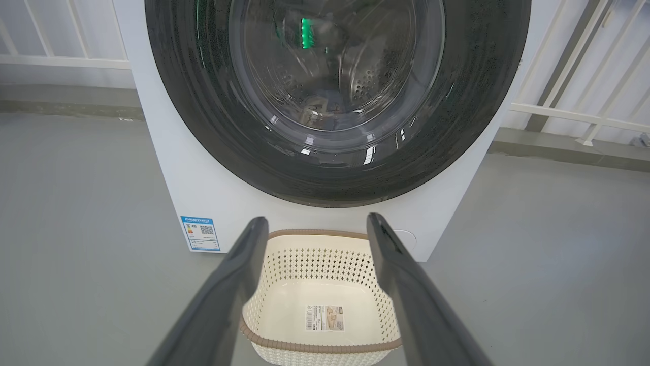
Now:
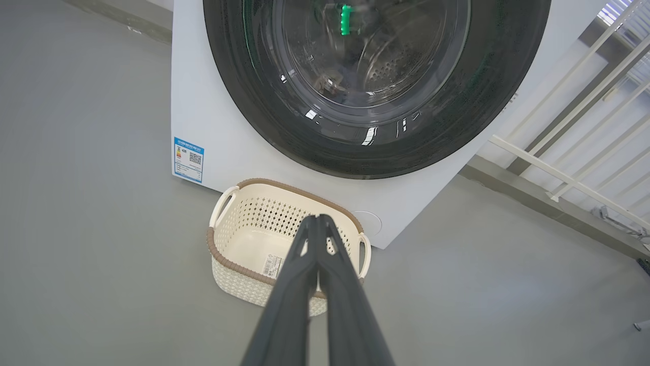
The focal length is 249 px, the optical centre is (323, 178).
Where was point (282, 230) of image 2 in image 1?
[313, 274]
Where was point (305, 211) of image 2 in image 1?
[331, 249]
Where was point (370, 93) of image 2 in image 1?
[359, 111]
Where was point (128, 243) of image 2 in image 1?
[161, 338]
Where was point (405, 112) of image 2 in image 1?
[401, 121]
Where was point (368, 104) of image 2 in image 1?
[361, 122]
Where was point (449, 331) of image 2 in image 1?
[529, 333]
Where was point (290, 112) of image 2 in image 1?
[285, 155]
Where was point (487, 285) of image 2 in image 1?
[552, 264]
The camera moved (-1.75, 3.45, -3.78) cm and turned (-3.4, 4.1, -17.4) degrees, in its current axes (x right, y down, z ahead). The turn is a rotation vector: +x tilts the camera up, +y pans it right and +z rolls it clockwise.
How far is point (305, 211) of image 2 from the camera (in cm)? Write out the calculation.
In image 1: (331, 249)
Lens distortion: small
Corrected for the turn = (331, 249) rotated by (3.4, -4.1, 17.4) degrees = (294, 230)
Shift in y = 230 - 211 = 19 px
Pixels from centre = 230 - 178 = 52 px
Depth = (focal length · move down - pixels from centre · move ahead) / shift = (249 · 3.45 - 52 · (-3.78)) / 19 = (859.05 - (-196.56)) / 19 = 1055.61 / 19 = 55.6 cm
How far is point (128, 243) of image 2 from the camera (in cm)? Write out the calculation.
In image 1: (161, 338)
Lens distortion: small
Corrected for the turn = (161, 338) rotated by (3.4, -4.1, 17.4) degrees = (100, 267)
Shift in x = 100 - 128 = -28 px
Pixels from centre = 100 - 323 = -223 px
Depth = (focal length · move right - pixels from centre · move ahead) / shift = (249 · (-1.75) - (-223) · (-3.78)) / (-28) = (-435.75 - 842.94) / (-28) = -1278.69 / (-28) = 45.7 cm
